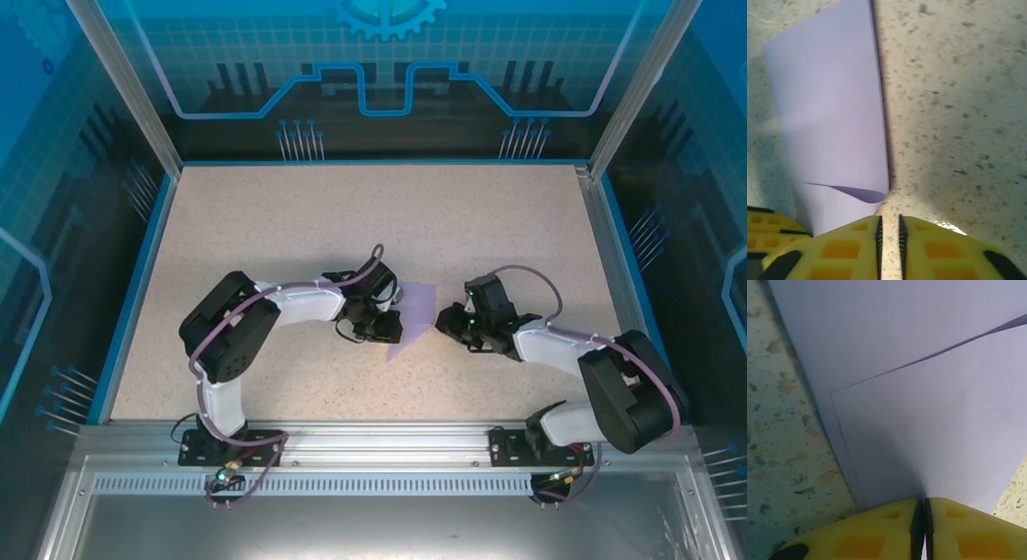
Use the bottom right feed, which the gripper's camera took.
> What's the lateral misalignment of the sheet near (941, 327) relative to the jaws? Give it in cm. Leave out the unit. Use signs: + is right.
0.4
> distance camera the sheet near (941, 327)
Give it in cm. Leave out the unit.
7.8
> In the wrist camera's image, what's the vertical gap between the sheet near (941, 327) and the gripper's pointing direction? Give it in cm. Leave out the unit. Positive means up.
5.3
